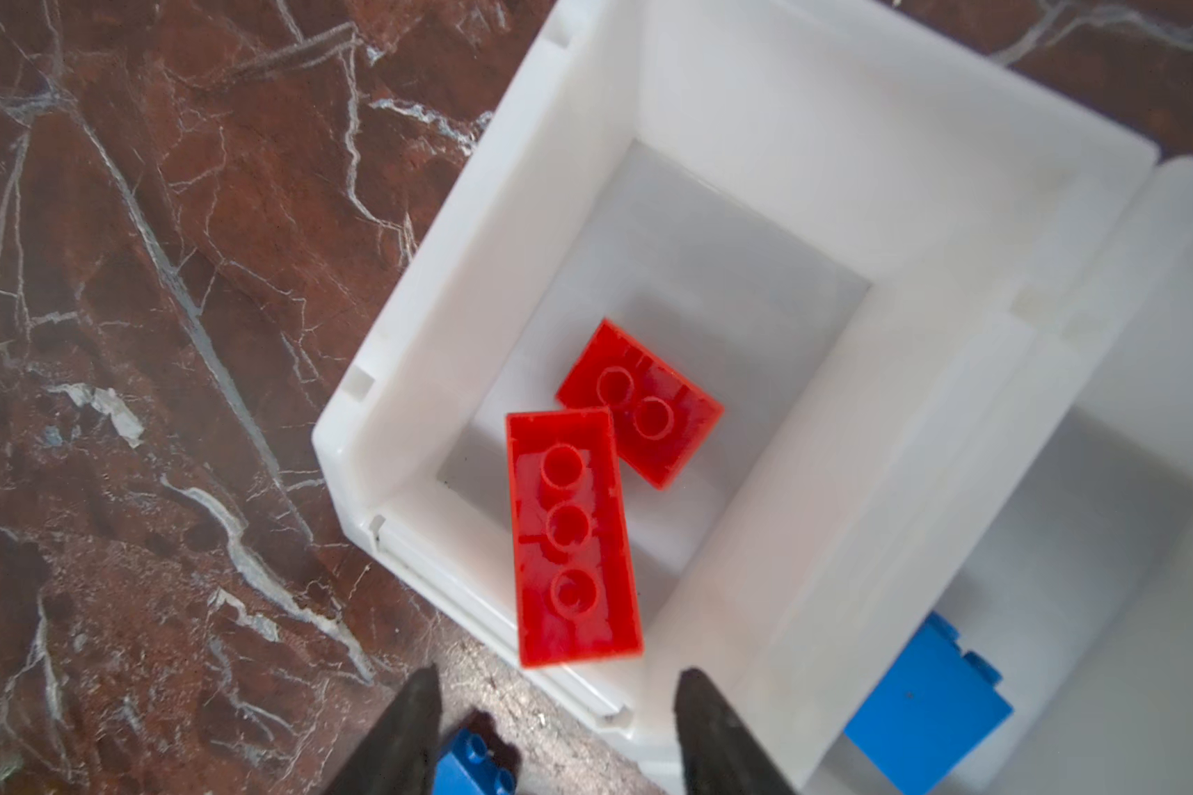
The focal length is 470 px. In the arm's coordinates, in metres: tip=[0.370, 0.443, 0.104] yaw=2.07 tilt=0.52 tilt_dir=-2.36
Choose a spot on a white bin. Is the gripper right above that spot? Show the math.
White bin: at (775, 181)
Where the gripper would land: (570, 645)
Offset right in the picture ≈ 0.059 m
Offset up in the picture ≈ 0.123 m
Picture right, in the arm's axes = (cos(yaw), sin(yaw)) = (cos(2.07), sin(2.07)) = (-0.479, 0.878)
Picture up, in the arm's axes = (-sin(yaw), cos(yaw)) = (-0.878, -0.479)
Move = offset right × picture right + offset up × picture up = 0.059 × (-0.479, 0.878) + 0.123 × (-0.878, -0.479) = (-0.136, -0.007) m
New position = tip + move = (0.370, 0.443) + (-0.136, -0.007) = (0.234, 0.436) m
Distance to move = √((-0.136)² + (-0.007)²) = 0.136 m
Lined up (within 0.02 m)? 0.136 ≥ 0.02, so no
